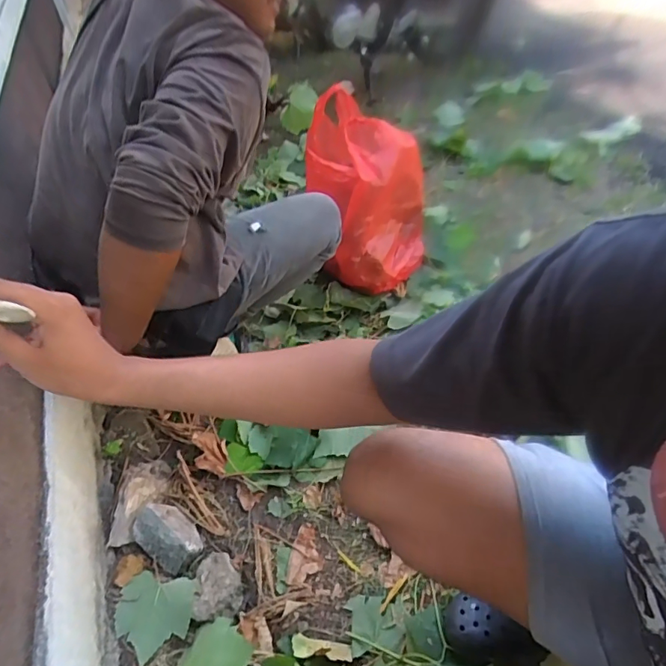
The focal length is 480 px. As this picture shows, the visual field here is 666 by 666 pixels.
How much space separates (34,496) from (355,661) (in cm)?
56.1

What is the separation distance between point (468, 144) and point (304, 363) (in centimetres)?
208.1

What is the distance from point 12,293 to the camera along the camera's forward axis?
387mm

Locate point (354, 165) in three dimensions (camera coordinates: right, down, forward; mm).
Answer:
(52, -413, 1172)

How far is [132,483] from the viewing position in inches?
36.11

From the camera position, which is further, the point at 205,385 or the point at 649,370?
the point at 205,385

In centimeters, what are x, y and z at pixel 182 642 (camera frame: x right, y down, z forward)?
(-24.7, 50.7, 78.1)

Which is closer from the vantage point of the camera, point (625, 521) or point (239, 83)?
point (625, 521)

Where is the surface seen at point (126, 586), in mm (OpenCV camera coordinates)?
(-358, 440, 828)

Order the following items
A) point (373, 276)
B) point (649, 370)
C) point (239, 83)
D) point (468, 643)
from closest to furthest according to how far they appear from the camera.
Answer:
1. point (649, 370)
2. point (239, 83)
3. point (468, 643)
4. point (373, 276)

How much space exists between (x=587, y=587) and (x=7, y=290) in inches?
23.21

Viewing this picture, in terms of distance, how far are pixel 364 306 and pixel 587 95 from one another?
69.86 inches

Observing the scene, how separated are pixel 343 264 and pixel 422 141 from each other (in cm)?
123.1

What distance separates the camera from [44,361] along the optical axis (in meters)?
0.401

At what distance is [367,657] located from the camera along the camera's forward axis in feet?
2.509

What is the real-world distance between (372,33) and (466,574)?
8.062ft

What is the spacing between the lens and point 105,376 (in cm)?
42.2

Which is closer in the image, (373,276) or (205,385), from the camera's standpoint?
(205,385)

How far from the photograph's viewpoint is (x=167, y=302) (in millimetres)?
825

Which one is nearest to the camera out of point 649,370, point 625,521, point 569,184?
point 649,370

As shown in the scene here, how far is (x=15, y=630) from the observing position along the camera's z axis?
584 mm

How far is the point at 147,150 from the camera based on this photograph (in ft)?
1.901

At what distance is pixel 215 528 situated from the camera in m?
0.916
